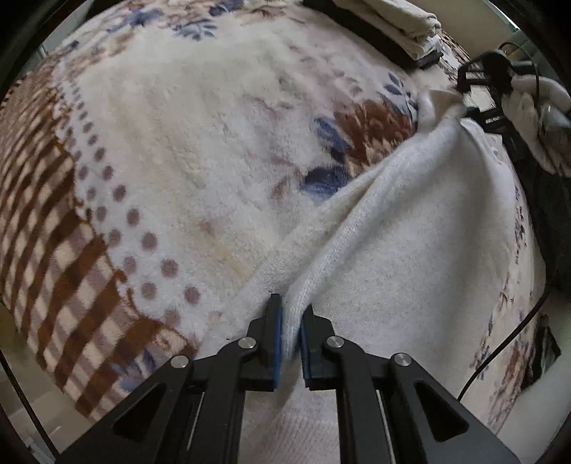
**Question:** Give me the depth of the spot at column 410, row 228. (Unit: inches) Number only.
**Answer:** 6.1

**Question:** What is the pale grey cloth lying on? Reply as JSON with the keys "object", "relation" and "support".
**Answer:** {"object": "pale grey cloth", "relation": "on", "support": "patterned blanket"}

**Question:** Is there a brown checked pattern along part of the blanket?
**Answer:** Yes, part of the blanket has a brown and cream checked pattern.

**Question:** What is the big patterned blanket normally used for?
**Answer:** Keeping warm in bed

